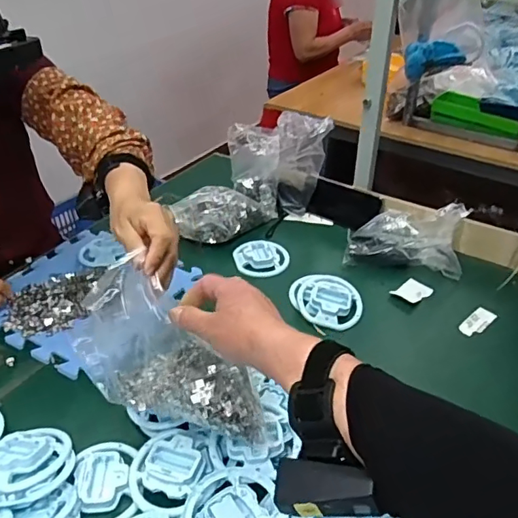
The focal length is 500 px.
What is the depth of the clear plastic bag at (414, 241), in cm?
90.5
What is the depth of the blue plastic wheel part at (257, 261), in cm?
91.3
